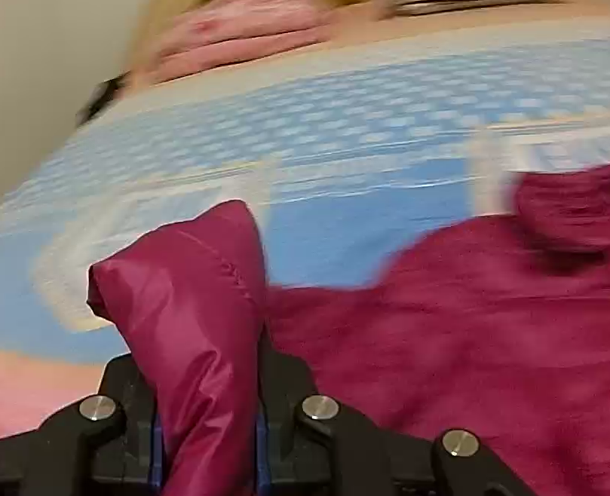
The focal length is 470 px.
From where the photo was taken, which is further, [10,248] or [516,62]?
[516,62]

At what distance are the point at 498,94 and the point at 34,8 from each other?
6.691 feet

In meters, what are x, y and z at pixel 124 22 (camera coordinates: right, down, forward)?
(-0.747, -0.969, 1.716)

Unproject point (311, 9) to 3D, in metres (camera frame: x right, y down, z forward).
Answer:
(0.048, -0.736, 1.319)

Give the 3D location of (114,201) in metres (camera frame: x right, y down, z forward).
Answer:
(-0.300, -0.071, 0.690)

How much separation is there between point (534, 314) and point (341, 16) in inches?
55.91

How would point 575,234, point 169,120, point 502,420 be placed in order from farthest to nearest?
1. point 169,120
2. point 575,234
3. point 502,420

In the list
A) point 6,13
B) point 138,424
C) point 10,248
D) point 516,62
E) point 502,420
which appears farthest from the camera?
point 6,13

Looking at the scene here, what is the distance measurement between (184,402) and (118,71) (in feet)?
6.930

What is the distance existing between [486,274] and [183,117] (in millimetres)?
788

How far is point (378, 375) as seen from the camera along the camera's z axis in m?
0.302

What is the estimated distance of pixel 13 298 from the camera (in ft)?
1.713

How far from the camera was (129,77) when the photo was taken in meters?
1.701

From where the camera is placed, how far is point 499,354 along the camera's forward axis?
0.965 feet

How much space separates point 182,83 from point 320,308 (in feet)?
3.404

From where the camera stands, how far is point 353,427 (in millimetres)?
73

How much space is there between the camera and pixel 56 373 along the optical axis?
1.319 ft

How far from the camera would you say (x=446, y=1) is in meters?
1.227

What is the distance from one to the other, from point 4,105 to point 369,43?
154.3 centimetres

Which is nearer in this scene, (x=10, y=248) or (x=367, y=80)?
(x=10, y=248)

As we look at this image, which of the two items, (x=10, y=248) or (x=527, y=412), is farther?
(x=10, y=248)

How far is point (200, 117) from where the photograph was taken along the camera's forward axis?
3.052ft

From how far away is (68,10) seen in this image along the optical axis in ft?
5.529
